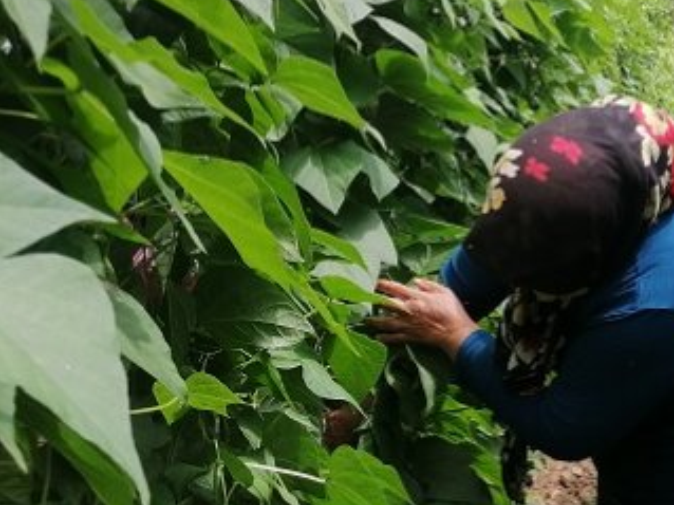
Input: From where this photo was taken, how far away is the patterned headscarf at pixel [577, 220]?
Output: The patterned headscarf at pixel [577, 220] is at a depth of 209 centimetres.
